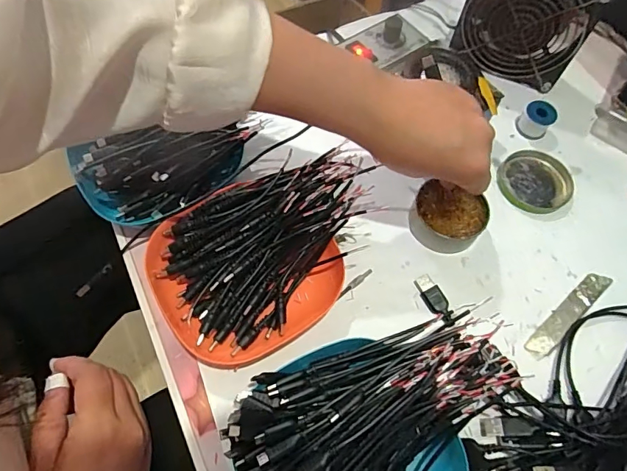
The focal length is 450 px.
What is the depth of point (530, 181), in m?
0.428
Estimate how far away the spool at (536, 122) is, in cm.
45.3
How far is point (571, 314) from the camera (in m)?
0.372
